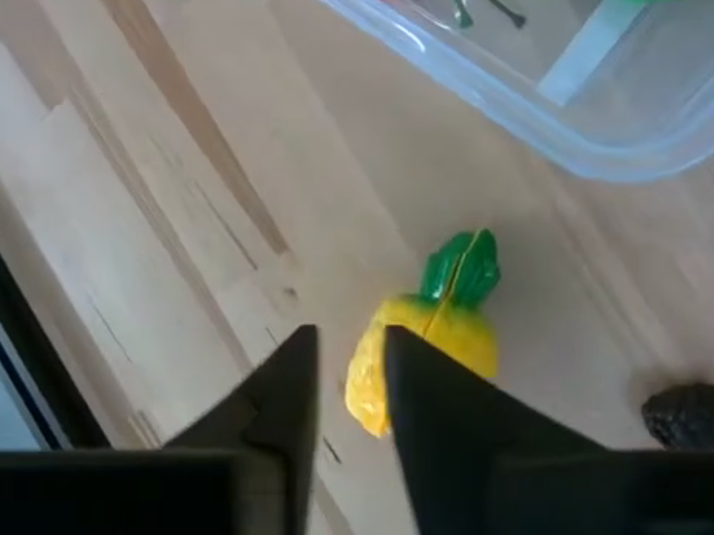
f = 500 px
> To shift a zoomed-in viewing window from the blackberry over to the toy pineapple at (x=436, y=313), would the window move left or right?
left
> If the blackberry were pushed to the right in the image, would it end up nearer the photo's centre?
no
